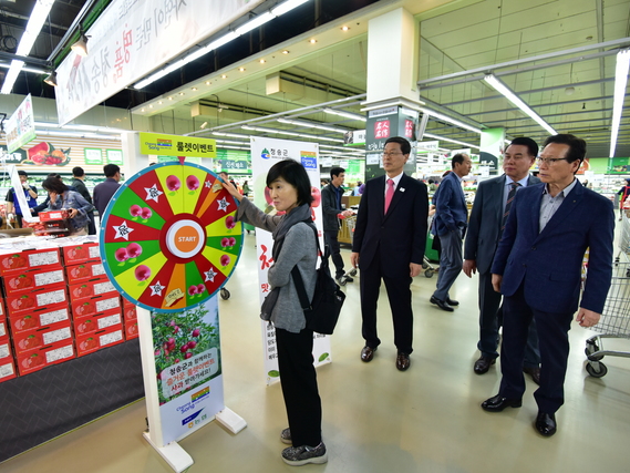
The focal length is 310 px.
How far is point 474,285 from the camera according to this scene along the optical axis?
4.96 meters

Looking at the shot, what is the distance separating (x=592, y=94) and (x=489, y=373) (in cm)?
1254

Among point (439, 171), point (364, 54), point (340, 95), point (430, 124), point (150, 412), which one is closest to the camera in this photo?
point (150, 412)

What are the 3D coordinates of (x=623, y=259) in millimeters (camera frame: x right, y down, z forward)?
(6004, 452, 6321)

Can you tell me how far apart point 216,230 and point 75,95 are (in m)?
4.22

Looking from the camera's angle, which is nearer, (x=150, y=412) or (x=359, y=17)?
(x=150, y=412)

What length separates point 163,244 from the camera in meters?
1.57

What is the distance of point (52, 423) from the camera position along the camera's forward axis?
6.26ft

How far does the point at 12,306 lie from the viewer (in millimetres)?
1770

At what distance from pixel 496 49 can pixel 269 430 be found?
28.2ft

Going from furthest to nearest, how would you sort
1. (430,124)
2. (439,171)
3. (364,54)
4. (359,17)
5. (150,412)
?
(439,171), (430,124), (364,54), (359,17), (150,412)

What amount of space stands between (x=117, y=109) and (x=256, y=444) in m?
13.7

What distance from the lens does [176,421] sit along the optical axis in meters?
1.85

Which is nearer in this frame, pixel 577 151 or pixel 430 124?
pixel 577 151

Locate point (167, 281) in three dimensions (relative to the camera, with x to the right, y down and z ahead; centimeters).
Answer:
(-77, 24, 161)

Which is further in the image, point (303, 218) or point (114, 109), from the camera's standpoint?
point (114, 109)

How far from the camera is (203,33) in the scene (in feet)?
7.34

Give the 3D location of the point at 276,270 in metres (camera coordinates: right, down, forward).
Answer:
(-0.18, 0.16, 1.47)

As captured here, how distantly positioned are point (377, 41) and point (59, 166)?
12502 mm

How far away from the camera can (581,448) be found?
191 cm

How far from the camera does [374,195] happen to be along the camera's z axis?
2.65 meters

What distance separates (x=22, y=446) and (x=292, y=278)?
1.96 metres

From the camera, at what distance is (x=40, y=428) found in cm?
187
